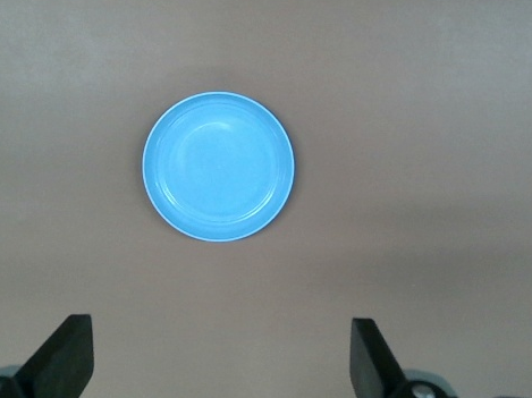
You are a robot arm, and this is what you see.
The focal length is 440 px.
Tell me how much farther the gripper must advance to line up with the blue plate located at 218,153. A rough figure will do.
Close to 44 centimeters.

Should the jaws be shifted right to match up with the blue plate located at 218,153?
no

